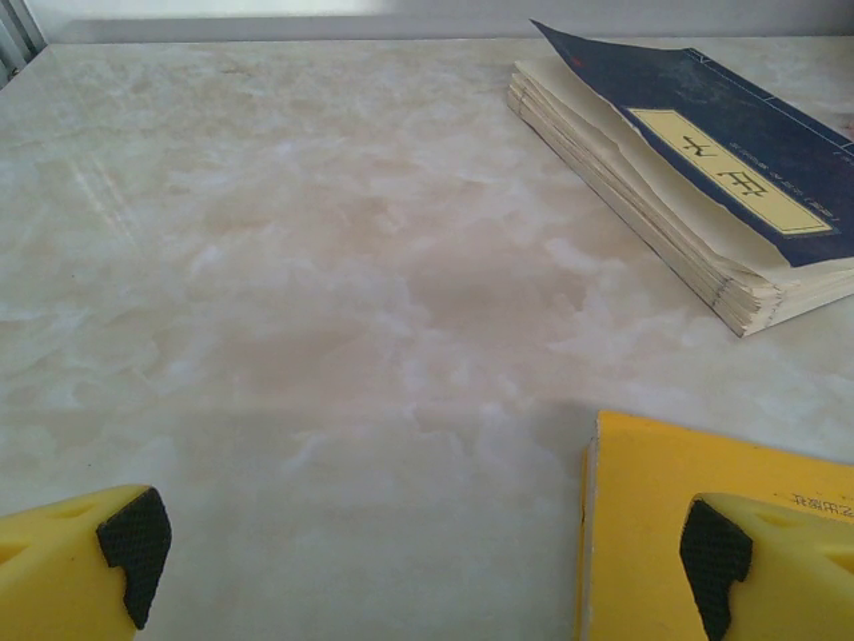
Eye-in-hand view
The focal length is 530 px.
Would tapping the yellow paperback at (643, 518) from the left move it closer to the middle of the image?
[1] no
[2] yes
1

In a top-bottom mirrored copy of this photo, which side shows the dark blue softcover book at (694, 174), right or left?
[1] right
[2] left
1

If the yellow paperback at (643, 518) swapped spots with whatever lies at the centre of the frame, would the centre item head right or left?
[1] left
[2] right
2

